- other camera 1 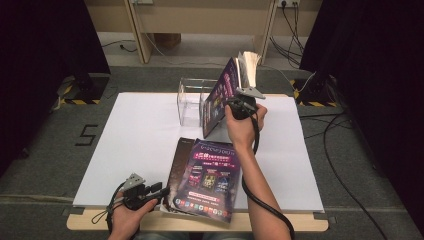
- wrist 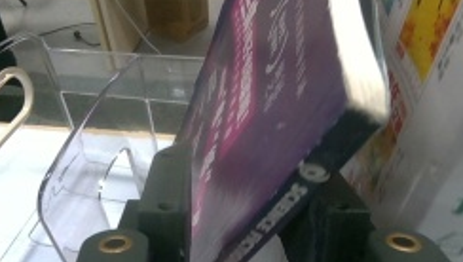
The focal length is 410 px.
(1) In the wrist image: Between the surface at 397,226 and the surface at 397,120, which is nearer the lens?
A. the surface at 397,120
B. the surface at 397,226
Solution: B
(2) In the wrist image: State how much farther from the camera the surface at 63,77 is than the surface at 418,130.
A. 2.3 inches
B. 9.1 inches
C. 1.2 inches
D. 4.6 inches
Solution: B
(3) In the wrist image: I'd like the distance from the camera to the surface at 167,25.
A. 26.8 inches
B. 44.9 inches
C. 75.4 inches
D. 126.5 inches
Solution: C
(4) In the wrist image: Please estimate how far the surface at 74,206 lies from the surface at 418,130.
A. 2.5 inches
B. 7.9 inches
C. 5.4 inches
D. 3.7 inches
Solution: B
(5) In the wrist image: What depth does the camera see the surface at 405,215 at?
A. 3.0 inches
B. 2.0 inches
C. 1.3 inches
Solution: A
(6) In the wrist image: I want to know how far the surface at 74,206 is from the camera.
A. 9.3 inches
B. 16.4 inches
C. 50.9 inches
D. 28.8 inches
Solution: A
